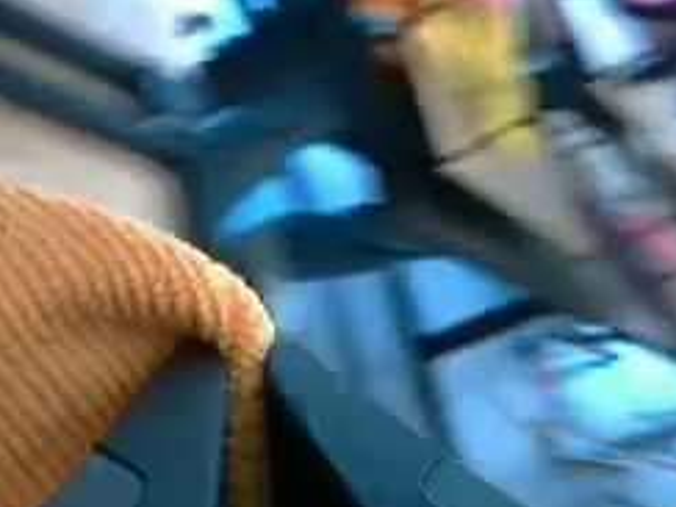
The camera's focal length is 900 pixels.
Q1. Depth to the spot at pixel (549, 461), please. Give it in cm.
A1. 323.7

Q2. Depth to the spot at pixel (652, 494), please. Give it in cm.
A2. 334.1

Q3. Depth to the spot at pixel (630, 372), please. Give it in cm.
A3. 357.4

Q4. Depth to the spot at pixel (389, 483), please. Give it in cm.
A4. 7.2

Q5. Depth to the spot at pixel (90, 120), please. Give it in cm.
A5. 58.1

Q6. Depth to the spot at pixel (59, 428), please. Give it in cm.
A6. 10.1

